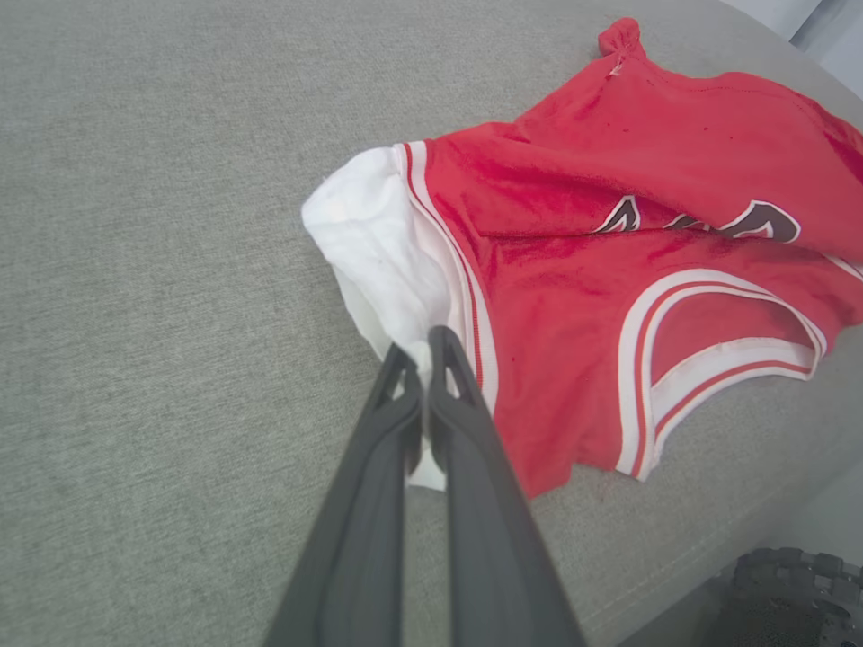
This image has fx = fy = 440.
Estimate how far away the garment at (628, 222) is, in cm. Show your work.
Real size: about 20.6 cm
Edges: (551, 95), (727, 385)
Apparent size = sqrt((727 - 551)^2 + (385 - 95)^2) = 339 px
Distance from the camera = focal length * real size / apparent size = 440 * 20.6 / 339 = 26.7 cm
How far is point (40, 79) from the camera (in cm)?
23.2
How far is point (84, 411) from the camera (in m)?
0.15
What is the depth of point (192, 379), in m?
0.17
